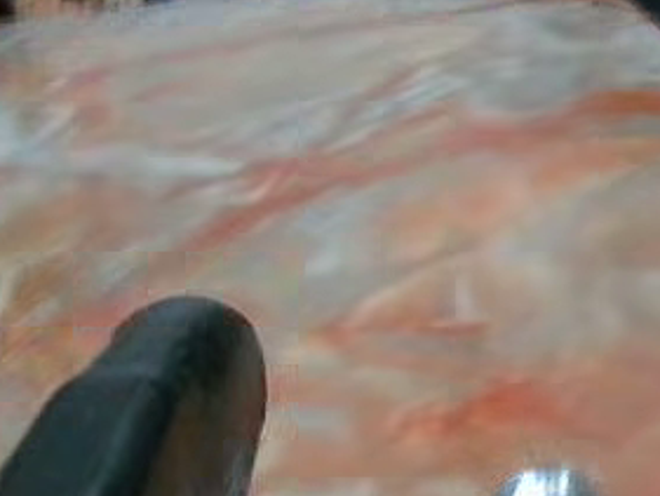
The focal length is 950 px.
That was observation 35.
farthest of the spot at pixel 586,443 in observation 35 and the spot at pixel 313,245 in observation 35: The spot at pixel 313,245 in observation 35.
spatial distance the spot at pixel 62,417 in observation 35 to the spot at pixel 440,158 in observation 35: 0.43 m.
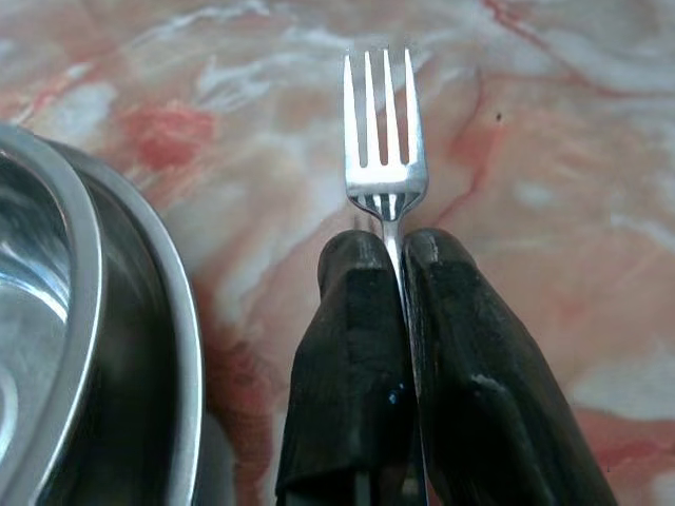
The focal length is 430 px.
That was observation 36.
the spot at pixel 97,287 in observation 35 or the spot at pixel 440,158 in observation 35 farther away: The spot at pixel 440,158 in observation 35.
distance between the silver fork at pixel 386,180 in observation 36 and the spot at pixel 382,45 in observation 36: 0.11 m.
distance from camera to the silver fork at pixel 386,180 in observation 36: 0.13 m.
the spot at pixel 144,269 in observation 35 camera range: 0.43 m.
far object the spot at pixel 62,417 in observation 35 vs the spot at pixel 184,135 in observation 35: The spot at pixel 184,135 in observation 35.
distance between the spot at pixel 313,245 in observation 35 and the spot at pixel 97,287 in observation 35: 0.09 m.
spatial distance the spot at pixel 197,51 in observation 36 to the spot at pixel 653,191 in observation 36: 0.21 m.
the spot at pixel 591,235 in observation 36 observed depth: 0.14 m.
